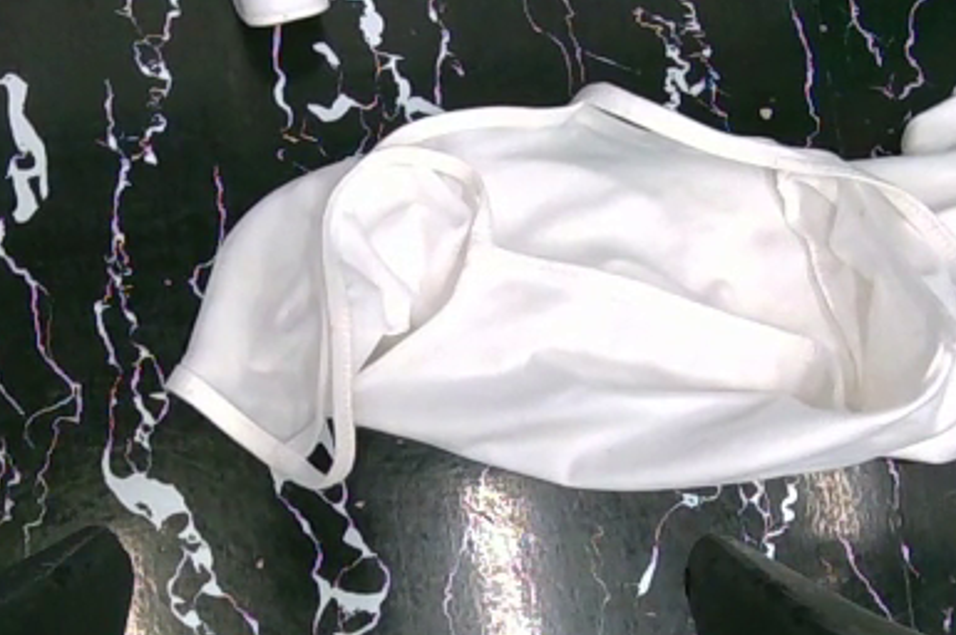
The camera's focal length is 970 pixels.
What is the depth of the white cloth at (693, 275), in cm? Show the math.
Actual size ≈ 12.4 cm
Opposite edges: (688, 119), (702, 486)
Apparent size = √((702 − 688)² + (486 − 119)²) = 367 px
Distance = focal length × actual size / apparent size = 970 × 12.4 / 367 = 32.8 cm
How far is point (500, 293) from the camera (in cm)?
32.7
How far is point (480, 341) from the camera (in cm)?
32.8
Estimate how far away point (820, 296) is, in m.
0.342
